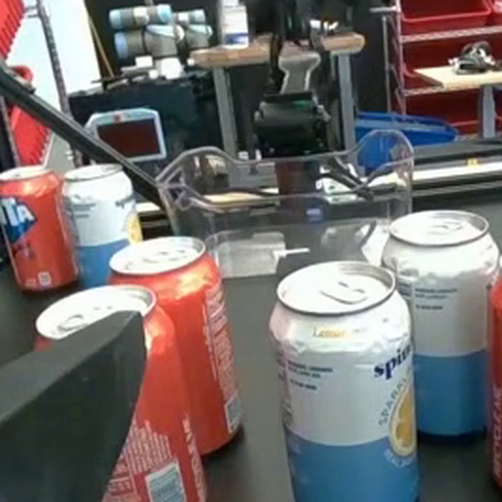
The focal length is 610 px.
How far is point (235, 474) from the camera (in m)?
0.35
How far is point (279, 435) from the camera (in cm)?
37.7
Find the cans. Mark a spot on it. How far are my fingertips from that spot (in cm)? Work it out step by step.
Where the fingertips would meet: pixel (366, 331), depth ≈ 10.9 cm
Cans: pixel (346, 393), depth ≈ 26.2 cm
Forward = object depth − fingertip depth = 26.2 − 10.9 = 15.3 cm
Right of the fingertips ≈ 0.7 cm
Down from the fingertips ≈ 5.3 cm
Total distance = √(forward² + right² + down²) = √(15.3² + 0.7² + 5.3²) = 16.2 cm
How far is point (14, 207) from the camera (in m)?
0.60
